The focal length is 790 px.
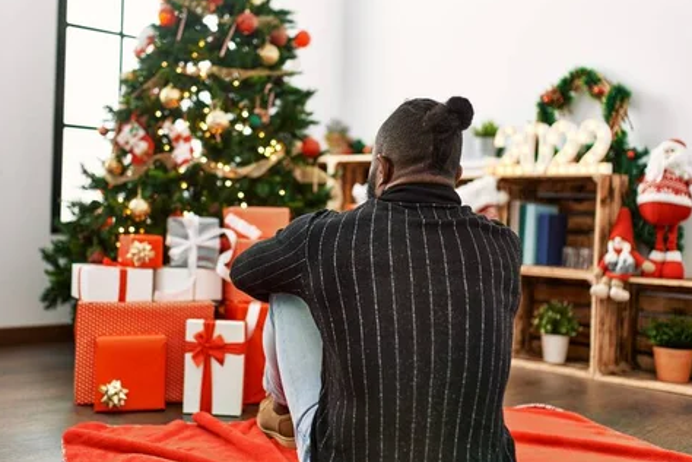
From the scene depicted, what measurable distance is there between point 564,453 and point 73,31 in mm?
3409

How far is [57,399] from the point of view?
284 centimetres

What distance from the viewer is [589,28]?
4.36 m

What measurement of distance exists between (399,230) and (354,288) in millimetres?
120

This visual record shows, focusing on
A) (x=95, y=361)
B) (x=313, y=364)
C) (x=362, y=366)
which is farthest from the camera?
(x=95, y=361)

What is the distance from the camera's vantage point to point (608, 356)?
13.0ft

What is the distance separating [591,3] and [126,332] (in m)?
3.09

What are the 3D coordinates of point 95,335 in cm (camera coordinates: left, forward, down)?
(89, 278, 37)

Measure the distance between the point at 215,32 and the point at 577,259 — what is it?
221 cm

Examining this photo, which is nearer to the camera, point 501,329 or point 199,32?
point 501,329

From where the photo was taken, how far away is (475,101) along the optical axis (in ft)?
15.9

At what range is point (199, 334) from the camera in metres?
2.73

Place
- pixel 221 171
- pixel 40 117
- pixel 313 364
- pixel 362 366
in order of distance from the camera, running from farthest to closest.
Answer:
pixel 40 117
pixel 221 171
pixel 313 364
pixel 362 366

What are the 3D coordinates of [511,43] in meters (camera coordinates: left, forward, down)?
(-0.99, 4.70, -1.12)

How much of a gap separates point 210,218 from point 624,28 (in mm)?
2499

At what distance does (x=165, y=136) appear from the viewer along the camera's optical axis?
3.66m

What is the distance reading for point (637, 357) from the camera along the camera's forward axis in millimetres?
4194

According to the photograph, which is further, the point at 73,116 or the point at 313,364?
the point at 73,116

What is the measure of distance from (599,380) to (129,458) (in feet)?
8.34

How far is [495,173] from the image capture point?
4281mm

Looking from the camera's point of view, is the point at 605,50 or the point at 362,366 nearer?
the point at 362,366

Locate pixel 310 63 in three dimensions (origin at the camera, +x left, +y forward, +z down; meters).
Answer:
(0.25, 5.43, -1.16)

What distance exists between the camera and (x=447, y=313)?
49.5 inches
